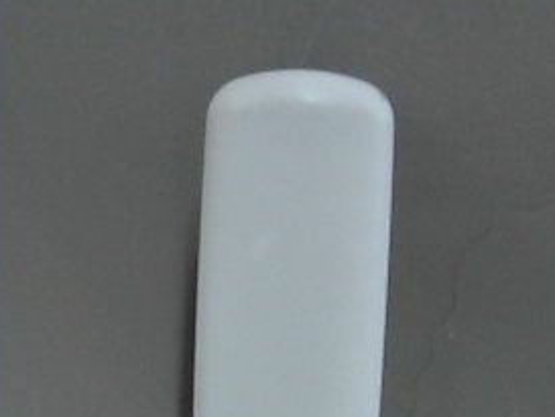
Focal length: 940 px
camera range to point (356, 188) ... 8 inches
true distance point (409, 328) to point (198, 78) ... 3 inches
deeper object, point (287, 175) vs point (106, 37) ... point (106, 37)
